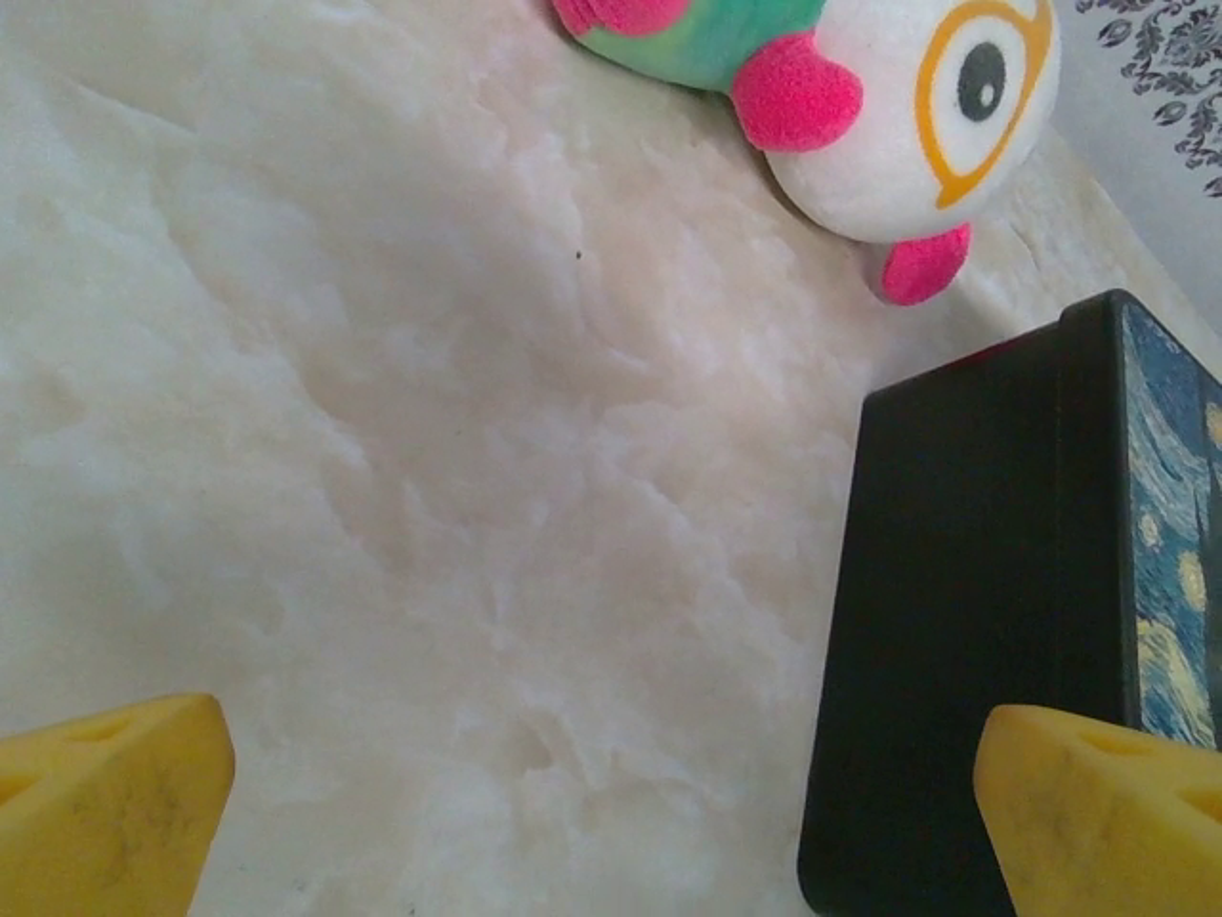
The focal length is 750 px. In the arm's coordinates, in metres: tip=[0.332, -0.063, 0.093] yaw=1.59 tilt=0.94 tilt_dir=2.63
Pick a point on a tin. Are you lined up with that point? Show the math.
Tin: at (955, 631)
Where the gripper would land if lowered straight down: (384, 727)
Offset right in the image: about 0.134 m
Offset up in the image: about 0.024 m
Image right, in the arm's axes = (cos(yaw), sin(yaw)) = (cos(1.59), sin(1.59)) = (-0.019, 1.000)
Image up, in the arm's axes = (-sin(yaw), cos(yaw)) = (-1.000, -0.019)
Move = offset right * image right + offset up * image up = 0.134 * (-0.019, 1.000) + 0.024 * (-1.000, -0.019) = (-0.027, 0.134) m
New position = tip + move = (0.332, -0.063) + (-0.027, 0.134) = (0.305, 0.071) m
Distance to move = sqrt((-0.027)^2 + 0.134^2) = 0.137 m
Lined up (within 0.02 m)? 0.137 >= 0.02, so no
